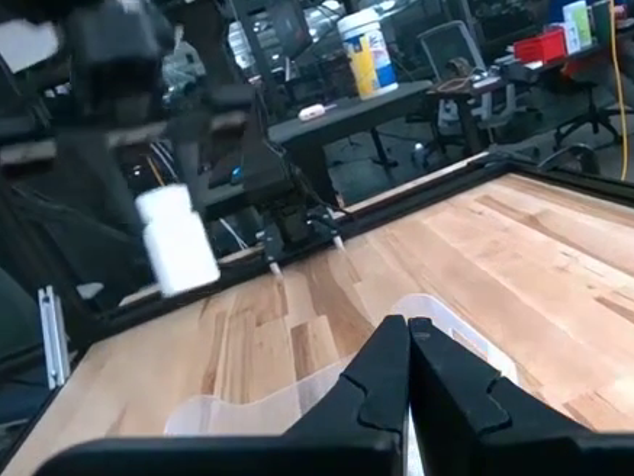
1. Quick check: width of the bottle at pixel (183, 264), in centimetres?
3.9 centimetres
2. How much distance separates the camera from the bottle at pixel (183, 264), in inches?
12.4 inches
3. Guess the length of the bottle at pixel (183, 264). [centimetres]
7.1 centimetres
